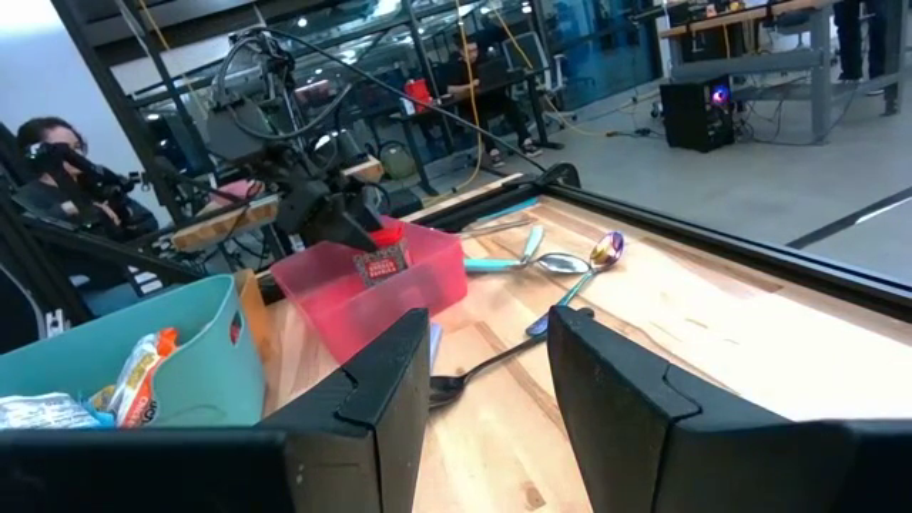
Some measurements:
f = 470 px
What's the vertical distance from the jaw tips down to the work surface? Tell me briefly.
The tips are 18.6 centimeters up.

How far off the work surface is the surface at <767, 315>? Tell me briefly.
Its height is 0.0 centimeters.

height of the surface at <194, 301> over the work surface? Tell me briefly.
It's 10.1 centimeters up.

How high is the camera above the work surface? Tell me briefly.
It's 24.7 centimeters up.

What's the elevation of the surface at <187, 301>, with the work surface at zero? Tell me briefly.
Its height is 10.4 centimeters.

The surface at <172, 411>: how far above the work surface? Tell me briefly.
Its height is 8.1 centimeters.

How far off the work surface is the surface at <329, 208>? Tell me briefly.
Its height is 14.0 centimeters.

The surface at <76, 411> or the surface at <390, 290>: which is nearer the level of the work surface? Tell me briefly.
It's the surface at <390, 290>.

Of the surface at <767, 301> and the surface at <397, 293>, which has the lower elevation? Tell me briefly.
It's the surface at <767, 301>.

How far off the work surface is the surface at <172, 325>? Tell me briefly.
It's 8.6 centimeters up.

